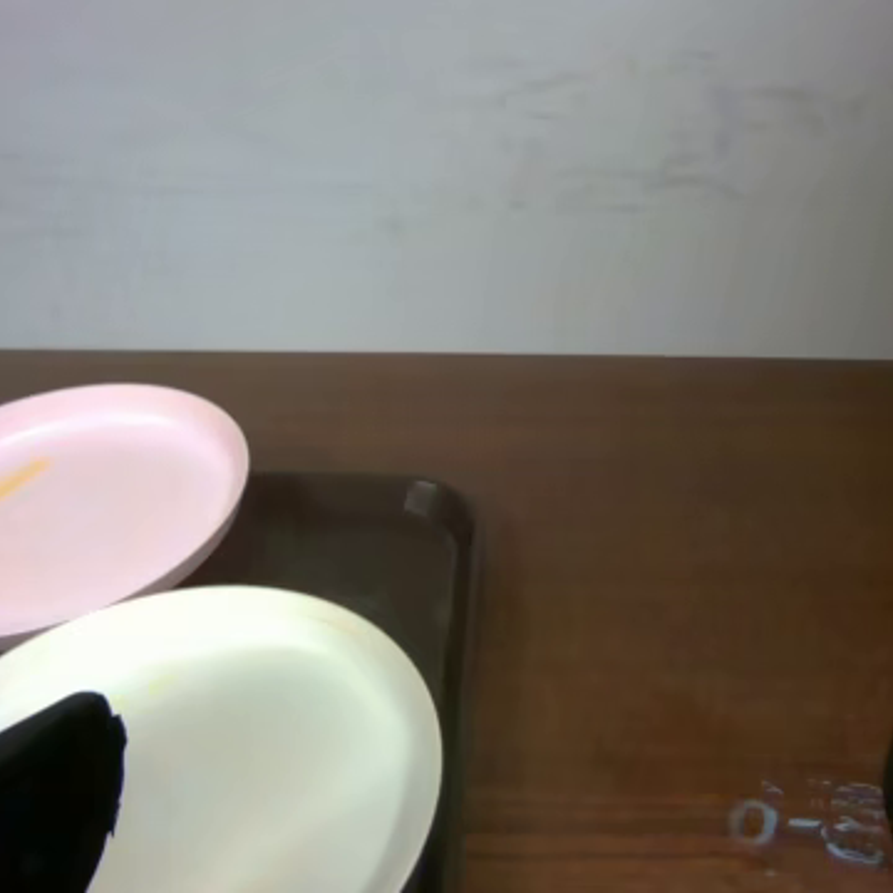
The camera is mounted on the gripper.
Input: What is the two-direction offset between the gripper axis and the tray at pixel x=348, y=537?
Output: Left: 7.9 cm / down: 14.5 cm.
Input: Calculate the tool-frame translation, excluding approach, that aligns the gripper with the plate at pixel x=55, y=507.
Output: Left: 23.4 cm / down: 13.4 cm.
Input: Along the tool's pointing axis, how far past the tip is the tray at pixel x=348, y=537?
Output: 28.5 cm.
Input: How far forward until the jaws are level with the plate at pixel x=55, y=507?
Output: 29.4 cm.
